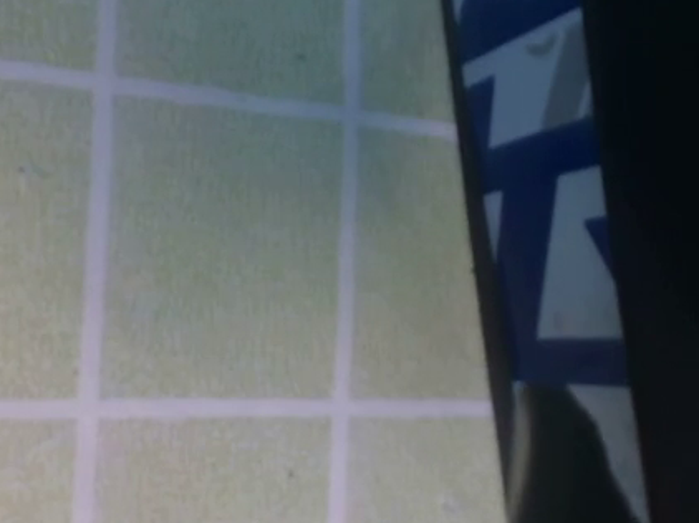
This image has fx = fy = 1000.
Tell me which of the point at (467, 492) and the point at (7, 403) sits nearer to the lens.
point at (7, 403)
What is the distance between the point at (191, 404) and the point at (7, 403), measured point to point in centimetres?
2.6
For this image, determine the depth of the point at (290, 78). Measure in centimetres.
16.2
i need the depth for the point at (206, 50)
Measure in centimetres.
15.6
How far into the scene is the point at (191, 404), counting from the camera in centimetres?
15.0
